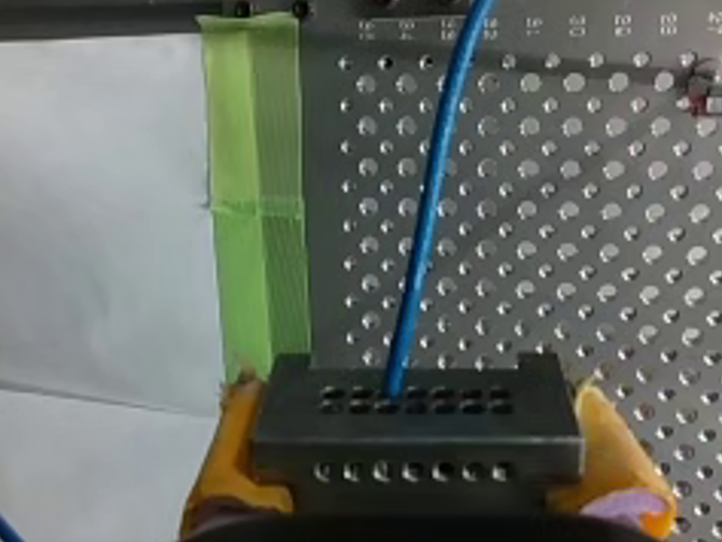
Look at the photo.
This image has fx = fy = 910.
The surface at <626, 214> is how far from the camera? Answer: roughly 433 millimetres
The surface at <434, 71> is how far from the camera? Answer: roughly 441 millimetres
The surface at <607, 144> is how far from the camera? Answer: roughly 428 millimetres
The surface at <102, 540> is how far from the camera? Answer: roughly 562 millimetres
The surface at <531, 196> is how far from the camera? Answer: roughly 442 millimetres
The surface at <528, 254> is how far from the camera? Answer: roughly 452 millimetres
